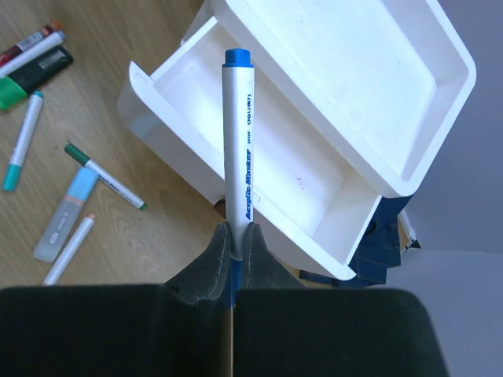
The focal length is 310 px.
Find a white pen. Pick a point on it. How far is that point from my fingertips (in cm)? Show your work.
Where the fingertips would meet: pixel (241, 231), depth ≈ 14.9 cm
White pen: pixel (35, 102), depth ≈ 36.4 cm
Forward = object depth − fingertip depth = 36.4 − 14.9 = 21.5 cm
Right of the fingertips ≈ -25.4 cm
Down from the fingertips ≈ -12.4 cm
Distance = √(forward² + right² + down²) = √(21.5² + (-25.4)² + (-12.4)²) = 35.5 cm
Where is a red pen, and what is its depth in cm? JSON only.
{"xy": [30, 41], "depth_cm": 36.8}
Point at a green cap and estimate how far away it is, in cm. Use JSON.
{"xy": [75, 153], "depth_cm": 38.1}
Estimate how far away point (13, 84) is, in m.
0.351
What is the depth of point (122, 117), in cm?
26.8
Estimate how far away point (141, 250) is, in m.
0.417
